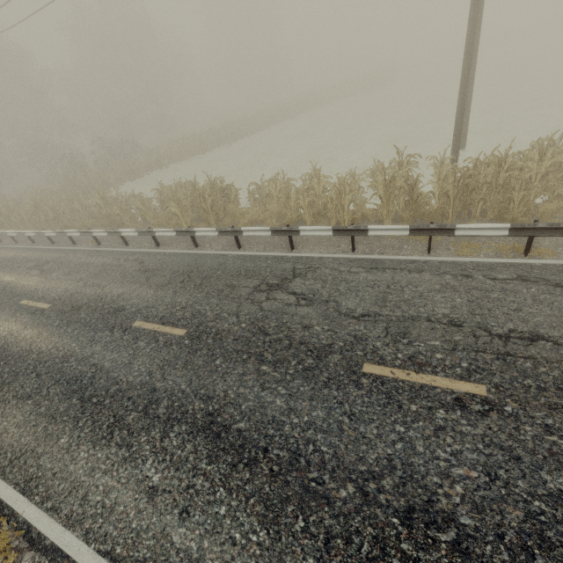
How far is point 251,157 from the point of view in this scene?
25.6 meters

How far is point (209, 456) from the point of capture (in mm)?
4297

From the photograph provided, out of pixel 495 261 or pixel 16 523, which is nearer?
pixel 16 523

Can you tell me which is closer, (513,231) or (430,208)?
(513,231)

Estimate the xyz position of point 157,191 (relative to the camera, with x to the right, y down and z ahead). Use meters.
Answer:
(-7.35, -5.36, 16.73)

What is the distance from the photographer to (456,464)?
11.6 ft

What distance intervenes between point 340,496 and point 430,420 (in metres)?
1.61

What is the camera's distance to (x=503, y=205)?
7.85 m

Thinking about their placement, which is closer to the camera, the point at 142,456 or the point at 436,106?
the point at 142,456

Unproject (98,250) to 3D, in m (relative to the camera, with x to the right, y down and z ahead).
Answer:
(-8.20, -1.40, 12.58)

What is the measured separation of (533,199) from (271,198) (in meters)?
8.83

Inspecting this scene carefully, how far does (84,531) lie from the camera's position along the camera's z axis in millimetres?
3939

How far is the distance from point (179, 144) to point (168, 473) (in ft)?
99.4

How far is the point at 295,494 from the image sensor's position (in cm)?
368

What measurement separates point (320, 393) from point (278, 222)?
306 inches

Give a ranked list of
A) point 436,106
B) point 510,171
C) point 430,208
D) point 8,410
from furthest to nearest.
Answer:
point 436,106 → point 430,208 → point 510,171 → point 8,410

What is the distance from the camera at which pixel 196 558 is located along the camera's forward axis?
11.3 ft

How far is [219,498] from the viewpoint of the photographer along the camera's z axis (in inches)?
152

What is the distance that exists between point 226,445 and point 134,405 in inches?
86.5

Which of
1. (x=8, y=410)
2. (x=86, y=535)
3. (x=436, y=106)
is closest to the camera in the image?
(x=86, y=535)

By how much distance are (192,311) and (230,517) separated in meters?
4.56
